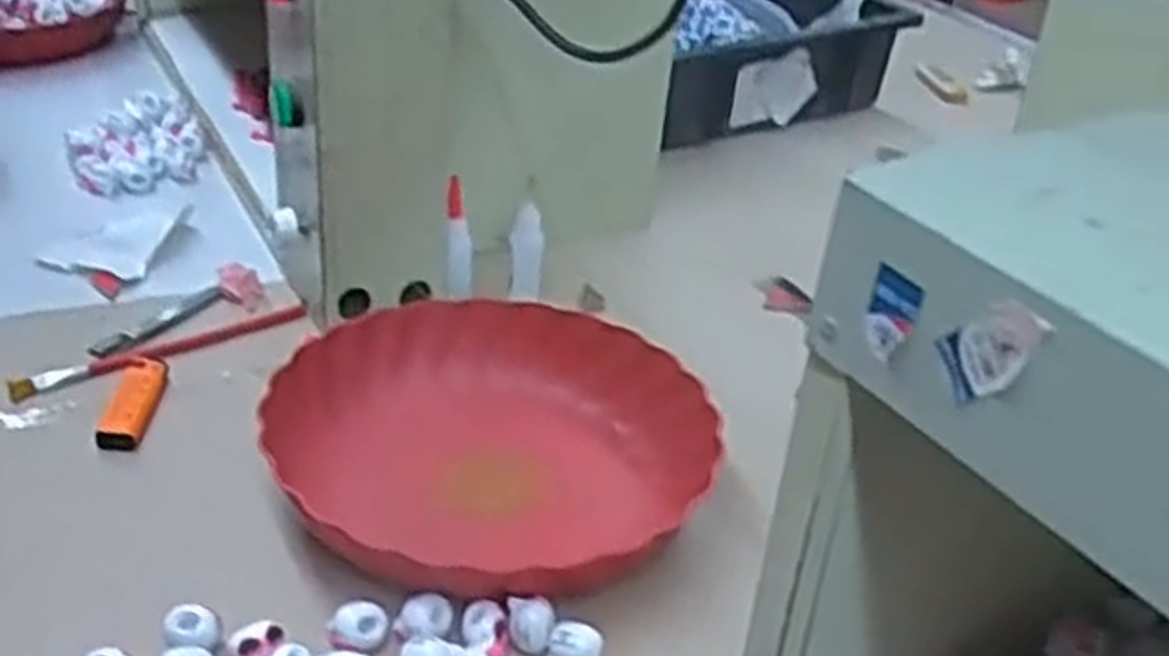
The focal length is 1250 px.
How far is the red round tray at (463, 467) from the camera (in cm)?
71.0
